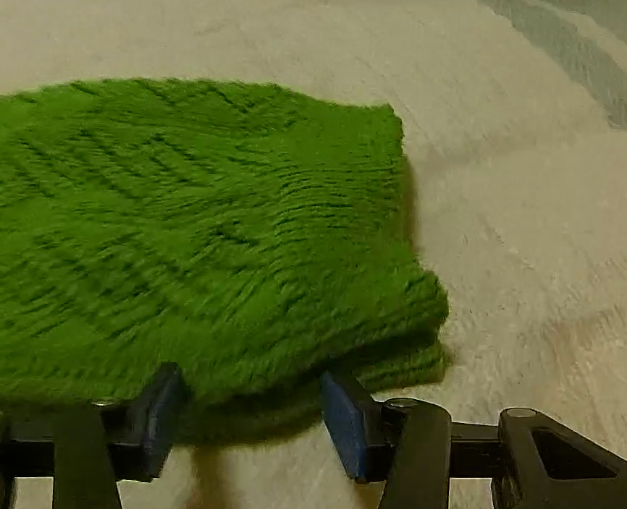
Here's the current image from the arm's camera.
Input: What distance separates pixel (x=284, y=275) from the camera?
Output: 16.6 cm
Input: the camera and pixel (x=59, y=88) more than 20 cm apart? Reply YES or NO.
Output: YES
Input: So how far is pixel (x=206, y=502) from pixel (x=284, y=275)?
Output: 7.4 cm
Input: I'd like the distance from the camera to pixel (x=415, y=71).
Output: 35.5 cm
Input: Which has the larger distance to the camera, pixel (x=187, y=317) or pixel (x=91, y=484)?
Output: Pixel (x=187, y=317)
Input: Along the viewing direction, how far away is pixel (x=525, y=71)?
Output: 34.3 cm
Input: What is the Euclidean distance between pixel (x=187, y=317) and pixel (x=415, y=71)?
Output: 26.7 cm
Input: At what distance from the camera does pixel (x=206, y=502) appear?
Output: 14.4 cm
